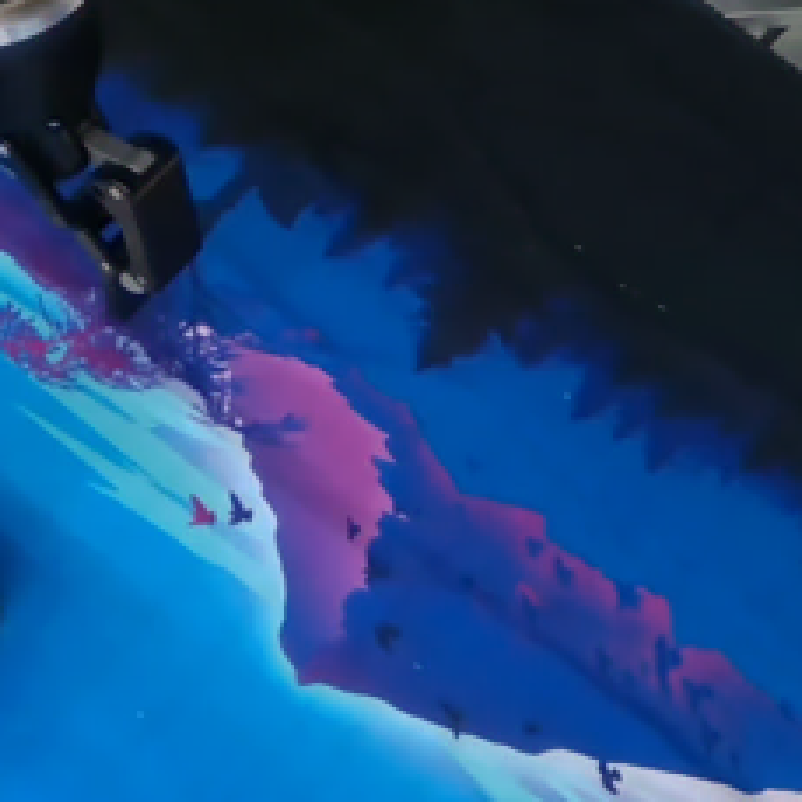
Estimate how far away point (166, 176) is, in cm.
54.9
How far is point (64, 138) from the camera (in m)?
0.543
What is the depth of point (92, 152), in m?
0.546
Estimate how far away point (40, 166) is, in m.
0.562
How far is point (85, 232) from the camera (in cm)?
57.9
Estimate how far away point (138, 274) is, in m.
0.575
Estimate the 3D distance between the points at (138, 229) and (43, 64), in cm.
6.6
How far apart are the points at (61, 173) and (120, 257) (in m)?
0.039
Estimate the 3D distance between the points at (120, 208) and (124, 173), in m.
0.015
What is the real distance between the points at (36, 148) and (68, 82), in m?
0.036
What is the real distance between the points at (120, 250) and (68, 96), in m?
0.070
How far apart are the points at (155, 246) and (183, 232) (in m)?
0.012
